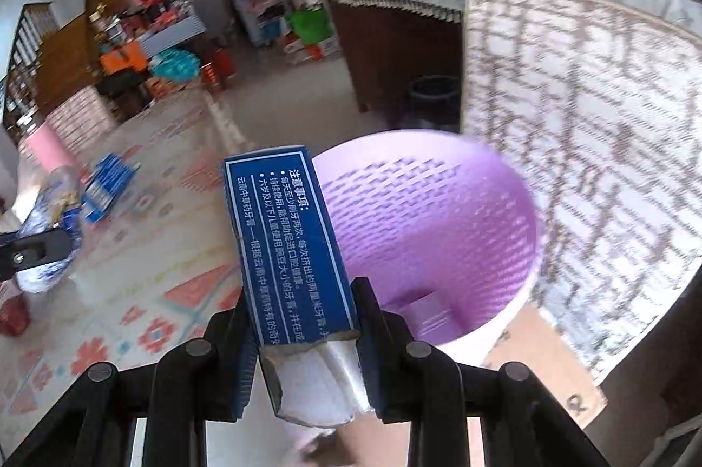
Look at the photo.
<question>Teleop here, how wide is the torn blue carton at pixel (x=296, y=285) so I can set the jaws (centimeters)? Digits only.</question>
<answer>3.4</answer>
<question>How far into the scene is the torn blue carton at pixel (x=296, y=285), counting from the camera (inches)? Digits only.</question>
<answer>4.2</answer>
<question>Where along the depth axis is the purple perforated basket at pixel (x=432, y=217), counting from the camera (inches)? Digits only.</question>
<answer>13.2</answer>
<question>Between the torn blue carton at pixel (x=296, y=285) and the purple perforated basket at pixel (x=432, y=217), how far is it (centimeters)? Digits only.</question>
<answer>26.7</answer>
